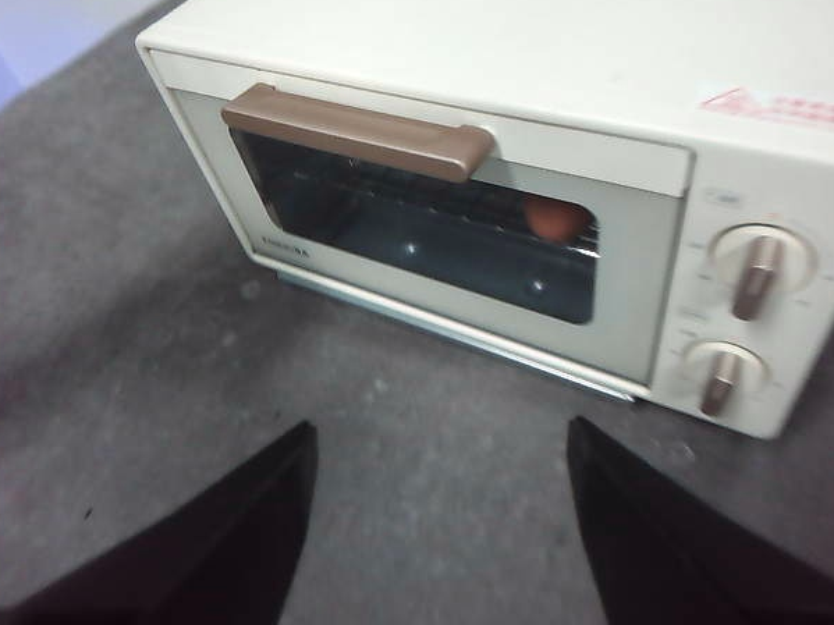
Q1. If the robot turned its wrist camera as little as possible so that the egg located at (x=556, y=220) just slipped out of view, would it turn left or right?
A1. left

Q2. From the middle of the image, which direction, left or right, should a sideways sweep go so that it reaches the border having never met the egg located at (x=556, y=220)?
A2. left

